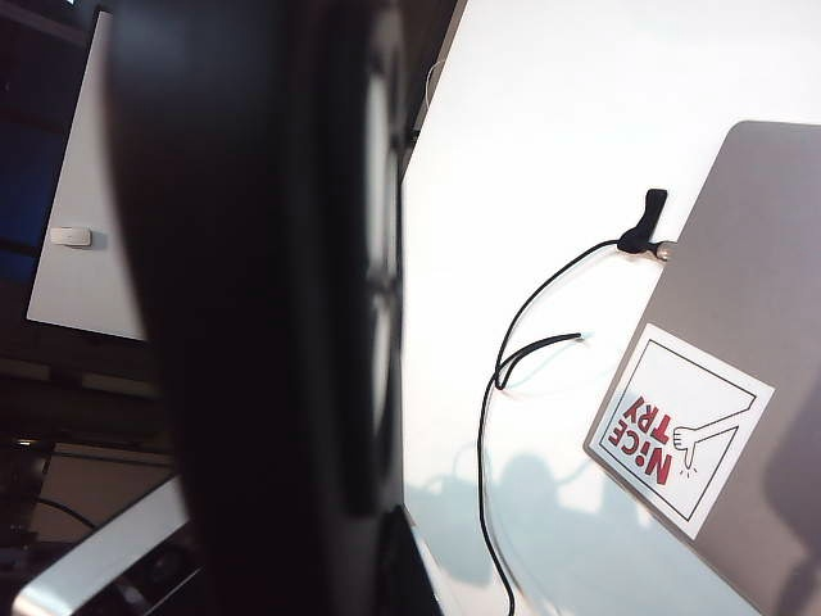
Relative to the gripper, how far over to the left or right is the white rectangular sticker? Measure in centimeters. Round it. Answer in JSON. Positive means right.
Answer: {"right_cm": 16}
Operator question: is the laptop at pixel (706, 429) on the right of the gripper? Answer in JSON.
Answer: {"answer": true}
